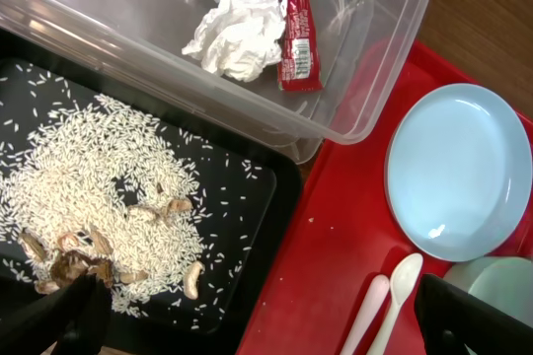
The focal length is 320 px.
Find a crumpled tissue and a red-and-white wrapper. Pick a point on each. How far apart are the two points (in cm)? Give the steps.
Crumpled tissue: at (238, 40), depth ≈ 25.6 cm
Red-and-white wrapper: at (297, 44), depth ≈ 27.4 cm
Difference across the image ≈ 5.0 cm
Depth difference = 27.4 - 25.6 = 1.8 cm
Distance = √(difference across the image² + depth difference²) = √(5.0² + 1.8²) = 5.3 cm
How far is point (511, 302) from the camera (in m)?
0.351
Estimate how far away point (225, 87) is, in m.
0.194
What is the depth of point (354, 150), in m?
0.322
